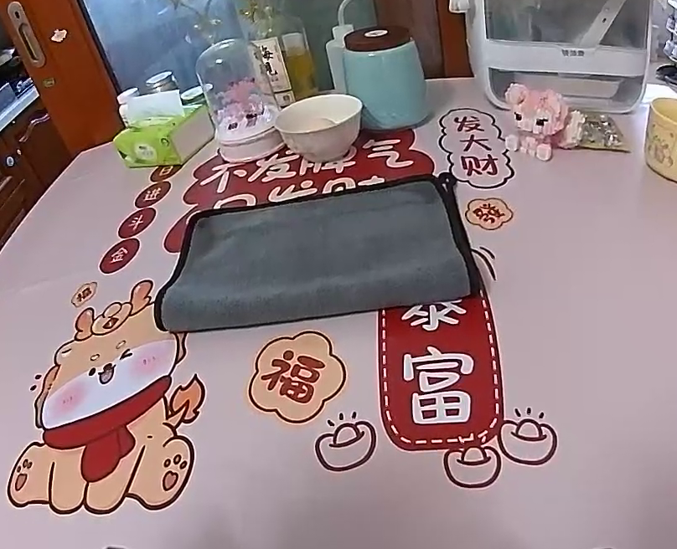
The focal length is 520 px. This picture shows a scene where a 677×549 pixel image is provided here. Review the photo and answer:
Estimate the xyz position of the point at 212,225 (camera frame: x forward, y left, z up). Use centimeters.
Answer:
(56.9, 14.1, 5.9)

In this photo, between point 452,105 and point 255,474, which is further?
point 452,105

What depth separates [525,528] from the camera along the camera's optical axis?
0.922 feet

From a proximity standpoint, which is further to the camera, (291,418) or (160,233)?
(160,233)

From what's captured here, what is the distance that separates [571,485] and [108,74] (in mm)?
985

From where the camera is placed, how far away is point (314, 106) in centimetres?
67.9

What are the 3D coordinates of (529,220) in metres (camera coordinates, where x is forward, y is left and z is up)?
(0.505, -0.195, 0.063)

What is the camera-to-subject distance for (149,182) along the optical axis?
741 millimetres

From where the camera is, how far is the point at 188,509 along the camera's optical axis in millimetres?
337

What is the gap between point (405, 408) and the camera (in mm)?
367

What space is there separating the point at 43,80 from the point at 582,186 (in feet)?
3.273

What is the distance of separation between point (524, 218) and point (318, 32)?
0.502m

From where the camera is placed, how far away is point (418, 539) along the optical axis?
291 mm

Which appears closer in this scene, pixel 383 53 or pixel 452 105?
pixel 383 53

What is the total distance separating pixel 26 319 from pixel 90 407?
0.226m

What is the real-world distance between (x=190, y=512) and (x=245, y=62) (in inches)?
22.91

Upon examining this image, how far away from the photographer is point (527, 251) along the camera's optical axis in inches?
18.51

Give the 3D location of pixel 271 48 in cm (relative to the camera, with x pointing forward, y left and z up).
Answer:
(74.1, 10.4, 35.9)

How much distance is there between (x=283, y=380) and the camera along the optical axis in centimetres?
40.8

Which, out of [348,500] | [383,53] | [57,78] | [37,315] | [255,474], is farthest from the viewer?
[57,78]

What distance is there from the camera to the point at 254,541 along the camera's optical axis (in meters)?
0.311

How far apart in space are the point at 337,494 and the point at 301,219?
1.019 feet

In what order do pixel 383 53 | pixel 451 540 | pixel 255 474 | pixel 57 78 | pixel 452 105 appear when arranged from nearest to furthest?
1. pixel 451 540
2. pixel 255 474
3. pixel 383 53
4. pixel 452 105
5. pixel 57 78
